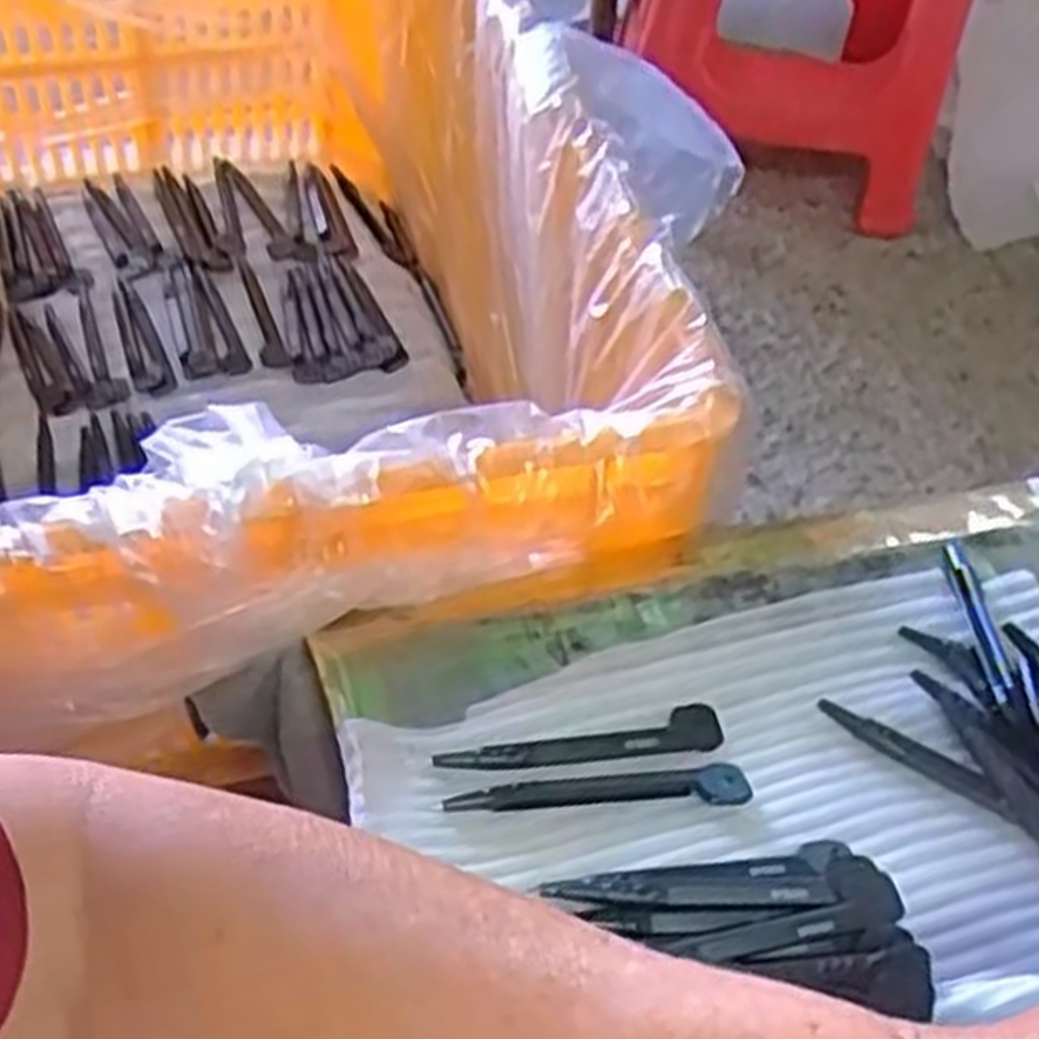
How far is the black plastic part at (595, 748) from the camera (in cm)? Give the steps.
Edge pixels: (432, 757), (721, 728)
Physical size ≈ 9.5 cm
Size in pixels = √((721 - 432)² + (757 - 728)²) = 290 px
Focal length ≈ 1280 px
Depth = focal length × physical size / size in pixels = 1280 × 9.5 / 290 = 41.9 cm
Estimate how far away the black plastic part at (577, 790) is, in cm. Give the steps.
Edge pixels: (446, 798), (752, 789)
Physical size ≈ 9.8 cm
Size in pixels = √((752 - 446)² + (798 - 789)²) = 306 px
Depth = focal length × physical size / size in pixels = 1280 × 9.8 / 306 = 41.0 cm
